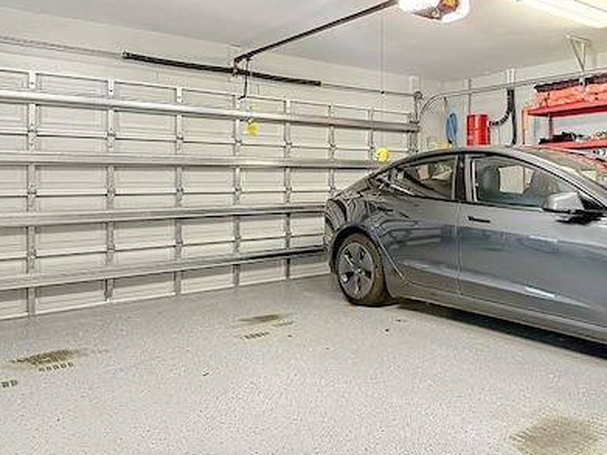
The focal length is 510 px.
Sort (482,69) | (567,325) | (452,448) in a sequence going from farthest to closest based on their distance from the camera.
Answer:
1. (482,69)
2. (567,325)
3. (452,448)

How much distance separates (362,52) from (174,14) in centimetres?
212

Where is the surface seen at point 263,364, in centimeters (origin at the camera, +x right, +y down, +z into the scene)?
(-22, 78, 313)

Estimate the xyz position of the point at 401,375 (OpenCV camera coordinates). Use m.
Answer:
(0.55, 0.80, 2.86)

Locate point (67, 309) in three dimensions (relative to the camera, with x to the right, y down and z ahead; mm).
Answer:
(-2009, 685, 4808)

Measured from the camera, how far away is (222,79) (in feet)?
18.3

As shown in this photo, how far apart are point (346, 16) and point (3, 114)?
299 cm

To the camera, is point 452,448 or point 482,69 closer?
point 452,448

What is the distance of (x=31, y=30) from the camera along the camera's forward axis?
4.59 meters

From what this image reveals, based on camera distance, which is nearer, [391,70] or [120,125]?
[120,125]

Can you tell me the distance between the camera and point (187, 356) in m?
3.34

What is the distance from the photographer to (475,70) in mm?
6380

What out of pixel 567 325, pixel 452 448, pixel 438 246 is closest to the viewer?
pixel 452 448

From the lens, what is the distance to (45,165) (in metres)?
4.68

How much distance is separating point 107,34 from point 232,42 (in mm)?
1207

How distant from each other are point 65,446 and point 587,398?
232 centimetres

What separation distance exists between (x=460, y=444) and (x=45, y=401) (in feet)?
6.46

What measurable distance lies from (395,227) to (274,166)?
2.06 meters

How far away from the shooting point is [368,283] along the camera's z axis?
4.33 meters

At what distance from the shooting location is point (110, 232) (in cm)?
498

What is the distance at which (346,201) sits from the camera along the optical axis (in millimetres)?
4581

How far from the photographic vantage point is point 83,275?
473 centimetres

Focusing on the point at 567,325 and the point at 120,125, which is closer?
the point at 567,325
